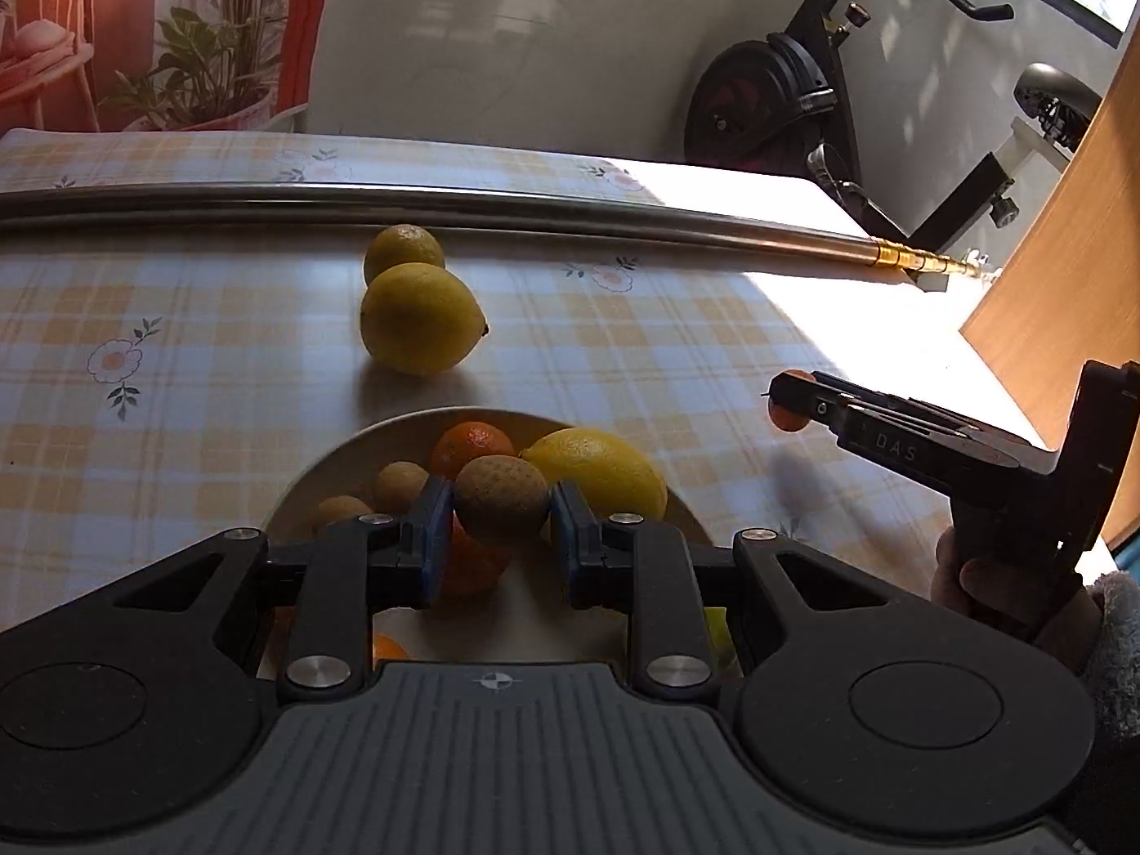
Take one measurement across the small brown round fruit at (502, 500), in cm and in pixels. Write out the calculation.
True size ≈ 2.1 cm
Endpoints: (502, 455), (502, 544)
Apparent size = 544 - 455 = 89 px
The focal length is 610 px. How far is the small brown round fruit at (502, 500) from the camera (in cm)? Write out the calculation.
Depth = focal length * true size / apparent size = 610 * 2.1 / 89 = 14.4 cm
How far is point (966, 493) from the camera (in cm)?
19.1
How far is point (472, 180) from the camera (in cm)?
48.1
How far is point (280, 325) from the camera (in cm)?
32.2
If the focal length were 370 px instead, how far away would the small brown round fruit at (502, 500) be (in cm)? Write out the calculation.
Depth = focal length * true size / apparent size = 370 * 2.1 / 89 = 8.7 cm
